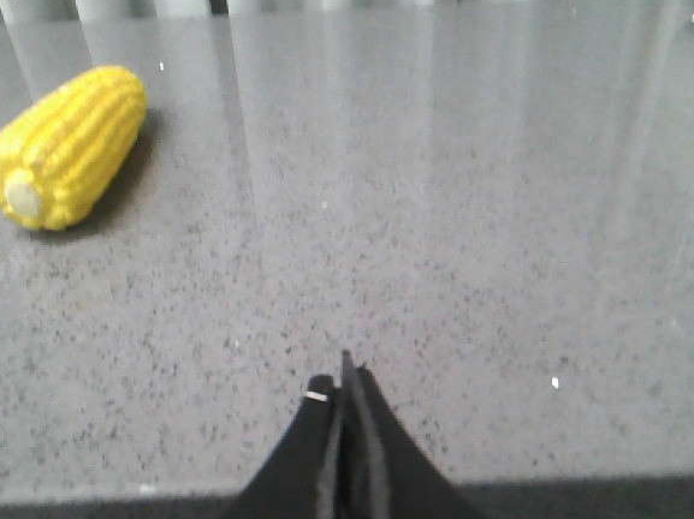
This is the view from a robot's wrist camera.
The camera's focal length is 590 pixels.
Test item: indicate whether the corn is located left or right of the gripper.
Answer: The corn? left.
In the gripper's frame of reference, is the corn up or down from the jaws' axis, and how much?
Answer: Nudge it 1.6 cm up.
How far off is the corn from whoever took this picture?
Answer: Its depth is about 26.5 cm.
